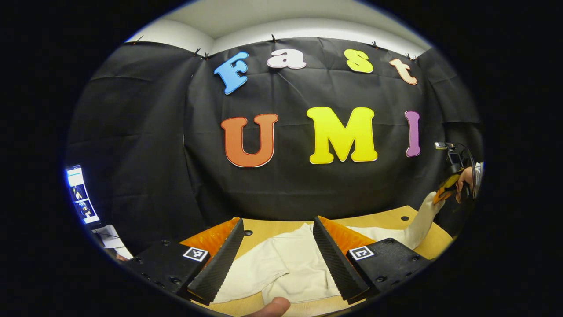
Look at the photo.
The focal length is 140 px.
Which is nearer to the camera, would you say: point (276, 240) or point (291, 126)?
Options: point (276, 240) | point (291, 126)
point (276, 240)

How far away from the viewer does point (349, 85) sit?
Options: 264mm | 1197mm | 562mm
562mm

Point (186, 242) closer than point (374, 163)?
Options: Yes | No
Yes

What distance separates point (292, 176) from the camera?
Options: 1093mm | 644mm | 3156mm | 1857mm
644mm

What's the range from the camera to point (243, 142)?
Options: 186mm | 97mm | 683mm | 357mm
683mm

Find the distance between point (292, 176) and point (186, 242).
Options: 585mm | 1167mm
585mm

